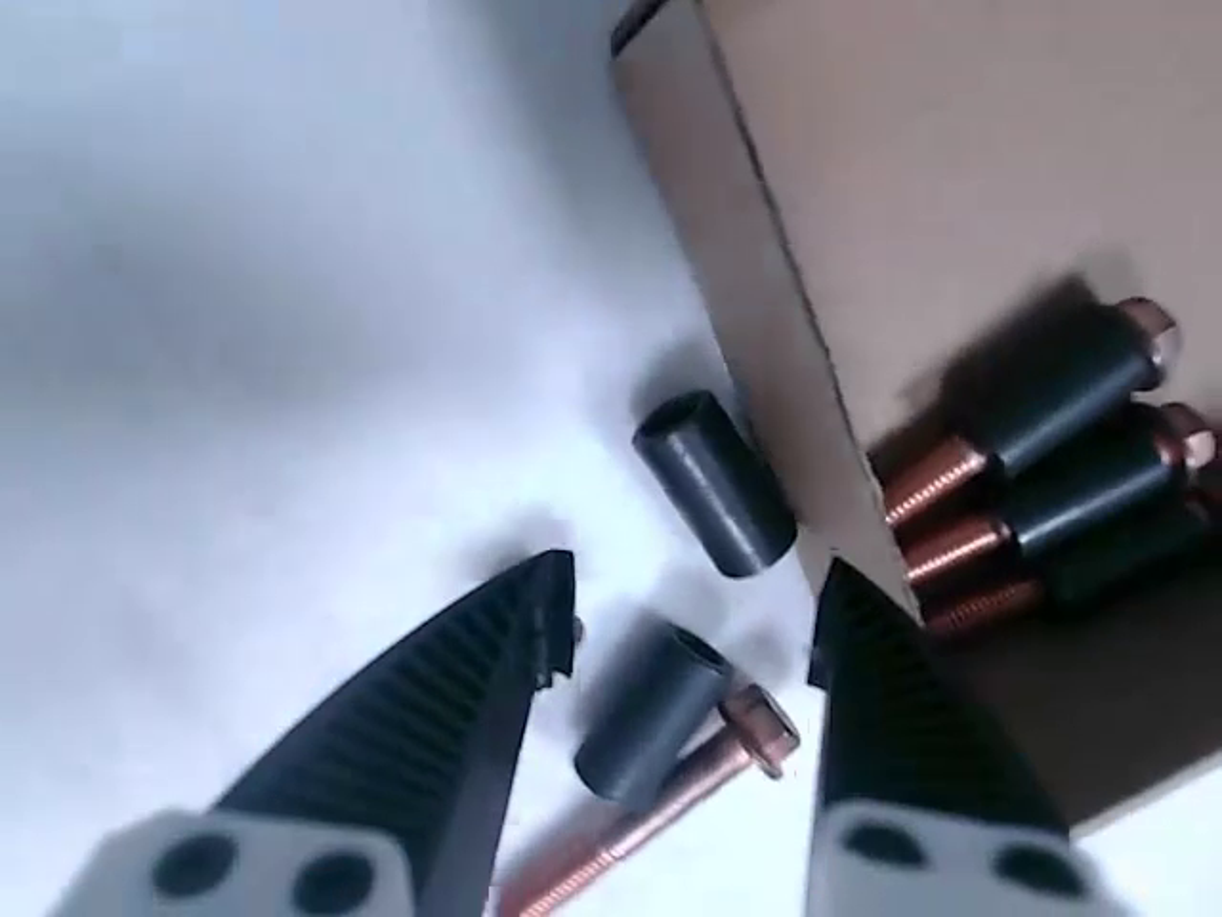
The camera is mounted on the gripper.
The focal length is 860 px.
The width of the loose sleeve is 18 millimeters.
At full length, the loose sleeve measures close to 37 millimeters.
The camera depth at the bare bolt is 177 millimeters.
